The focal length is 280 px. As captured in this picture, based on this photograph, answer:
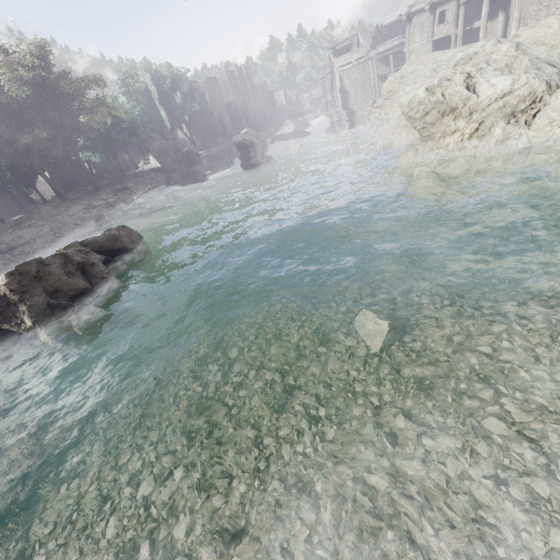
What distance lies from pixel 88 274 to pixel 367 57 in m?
51.4

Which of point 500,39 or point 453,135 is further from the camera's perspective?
point 500,39

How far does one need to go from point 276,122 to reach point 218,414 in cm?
8471

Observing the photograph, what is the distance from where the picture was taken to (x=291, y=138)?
38500 mm

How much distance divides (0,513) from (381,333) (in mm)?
6130

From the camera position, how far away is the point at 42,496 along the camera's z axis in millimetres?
4234

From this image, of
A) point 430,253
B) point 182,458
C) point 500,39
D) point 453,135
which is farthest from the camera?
point 500,39

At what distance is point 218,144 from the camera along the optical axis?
51031 mm

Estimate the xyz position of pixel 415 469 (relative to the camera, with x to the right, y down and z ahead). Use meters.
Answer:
(1.42, 1.99, 2.94)

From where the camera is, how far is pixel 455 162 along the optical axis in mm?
8758

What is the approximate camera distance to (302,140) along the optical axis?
36.2 metres

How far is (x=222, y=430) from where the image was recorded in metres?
4.12

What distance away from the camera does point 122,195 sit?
23.3m

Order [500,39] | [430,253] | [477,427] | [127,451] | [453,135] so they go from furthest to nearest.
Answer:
[500,39] → [453,135] → [430,253] → [127,451] → [477,427]

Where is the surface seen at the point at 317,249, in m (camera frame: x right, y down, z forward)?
(1.12, -0.91, 8.45)

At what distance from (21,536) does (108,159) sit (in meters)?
36.1

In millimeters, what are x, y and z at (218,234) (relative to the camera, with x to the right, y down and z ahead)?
(-2778, -2069, 12609)

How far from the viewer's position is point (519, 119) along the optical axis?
25.8ft

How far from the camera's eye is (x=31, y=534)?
3803 millimetres

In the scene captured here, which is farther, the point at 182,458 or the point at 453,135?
the point at 453,135

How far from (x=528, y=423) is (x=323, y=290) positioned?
12.8ft

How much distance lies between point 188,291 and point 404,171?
8282mm
